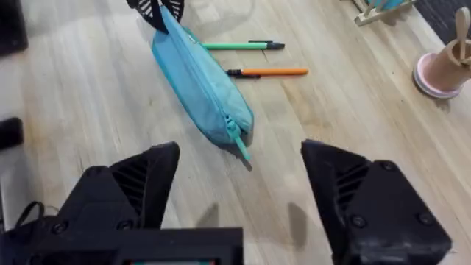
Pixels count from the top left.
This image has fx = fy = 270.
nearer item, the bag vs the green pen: the bag
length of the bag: 0.216 metres
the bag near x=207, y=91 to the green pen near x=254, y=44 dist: 0.171 metres
